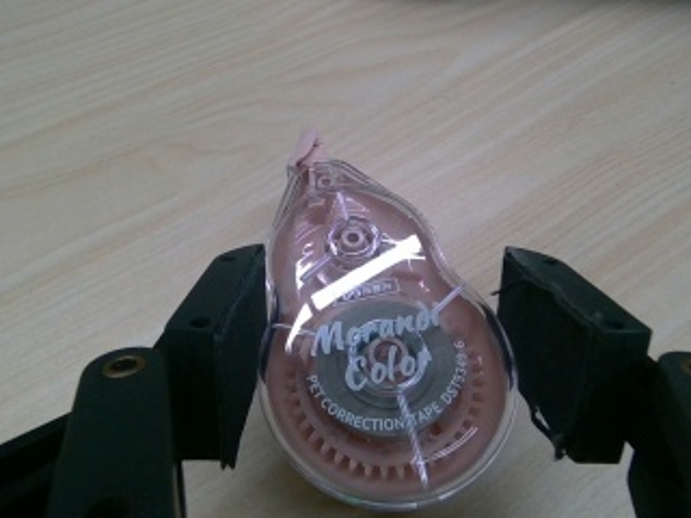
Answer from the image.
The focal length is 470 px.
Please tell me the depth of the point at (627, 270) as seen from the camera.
about 5.5 inches
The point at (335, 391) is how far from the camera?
about 3.1 inches
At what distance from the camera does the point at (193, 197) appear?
about 6.3 inches
